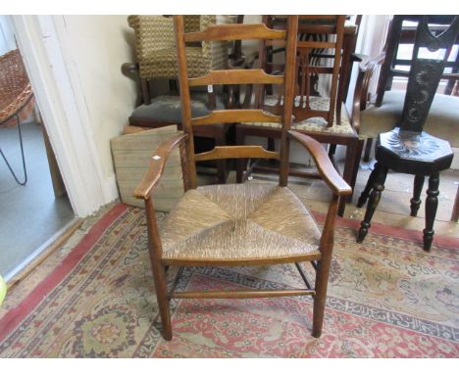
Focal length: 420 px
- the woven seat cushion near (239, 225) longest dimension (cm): 50.0
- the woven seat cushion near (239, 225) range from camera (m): 1.399
